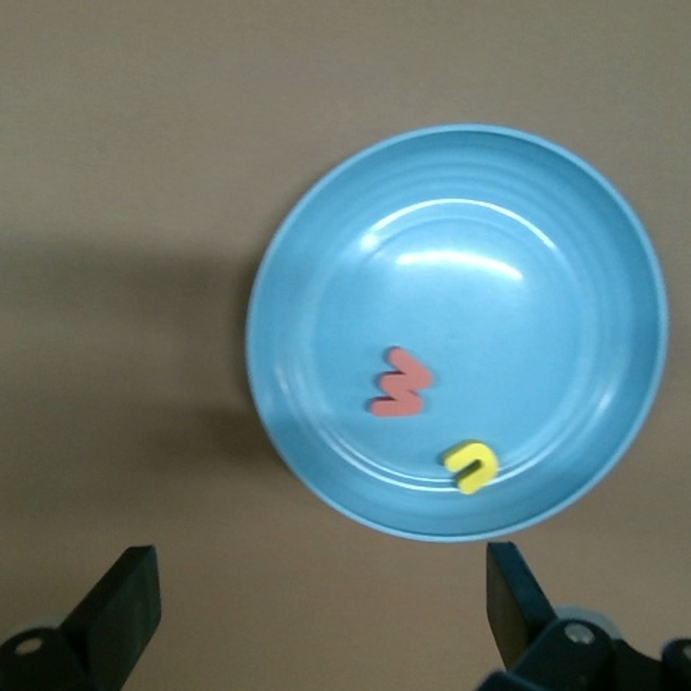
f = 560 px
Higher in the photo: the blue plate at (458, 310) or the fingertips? the blue plate at (458, 310)
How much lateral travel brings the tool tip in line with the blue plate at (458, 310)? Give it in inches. 2.4 inches right
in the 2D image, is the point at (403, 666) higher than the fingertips no
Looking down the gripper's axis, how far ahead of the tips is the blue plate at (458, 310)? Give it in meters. approximately 0.117 meters
